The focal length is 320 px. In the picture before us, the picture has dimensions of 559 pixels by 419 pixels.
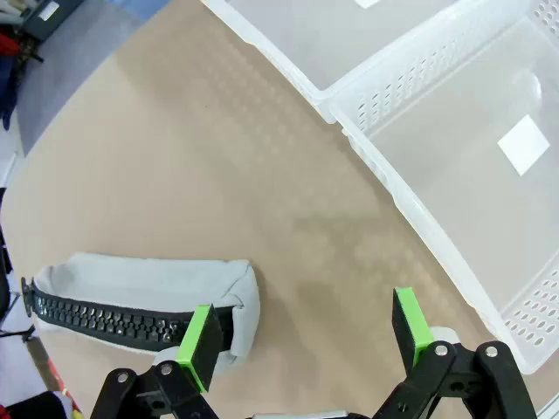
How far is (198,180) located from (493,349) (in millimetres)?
250

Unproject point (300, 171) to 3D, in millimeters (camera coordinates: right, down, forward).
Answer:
(15, -35, 256)

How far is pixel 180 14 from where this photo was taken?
302 mm

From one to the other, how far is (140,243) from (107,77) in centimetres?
20.8

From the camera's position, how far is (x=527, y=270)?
0.671ft

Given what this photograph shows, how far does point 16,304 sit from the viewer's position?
4.443 ft

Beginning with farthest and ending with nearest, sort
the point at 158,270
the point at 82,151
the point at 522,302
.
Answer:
the point at 82,151, the point at 158,270, the point at 522,302

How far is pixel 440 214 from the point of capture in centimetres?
22.5

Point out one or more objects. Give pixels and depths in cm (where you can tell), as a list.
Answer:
- toothed band (113, 319)
- pale grey pouch (148, 278): 27.4 cm

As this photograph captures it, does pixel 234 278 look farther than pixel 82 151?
No

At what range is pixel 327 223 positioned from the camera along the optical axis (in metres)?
0.247

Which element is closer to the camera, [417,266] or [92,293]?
[417,266]

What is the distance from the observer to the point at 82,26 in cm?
162.0

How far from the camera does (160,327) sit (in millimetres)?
169

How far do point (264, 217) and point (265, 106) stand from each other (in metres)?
0.098

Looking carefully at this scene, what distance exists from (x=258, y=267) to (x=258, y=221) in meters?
0.038

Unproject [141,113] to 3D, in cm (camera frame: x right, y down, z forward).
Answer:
(-14.6, -10.5, 29.6)

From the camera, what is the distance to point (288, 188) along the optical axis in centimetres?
25.6
